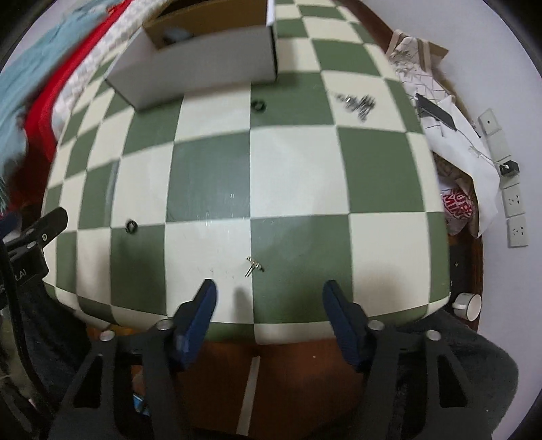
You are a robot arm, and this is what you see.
Tell me how far into the scene the spot at pixel 329,268 sits, measured from the camera. A rough figure will do.
Answer:
0.15 meters.
What's the distance from my viewpoint to the spot at pixel 224,210? A rough figure will do.
Answer:
0.16 meters.
What is the Euclidean distance between the spot at pixel 203,141 and the spot at pixel 302,52? A rough figure will do.
Answer:
0.16 meters.
The spot at pixel 259,179: more than 0.3 meters from the lens or not?
Answer:
No.
Estimate how far the spot at pixel 121,125 lies from the spot at pixel 259,179 in the physical scene. A rough figure will do.
Answer:
0.20 meters.
what is distance between the spot at pixel 329,268 and the spot at pixel 224,210
A rough figure will do.
Answer:
0.09 meters.
How far off is the spot at pixel 244,87 from whoever took this picture? A rough figure will do.
Answer:
0.17 meters.
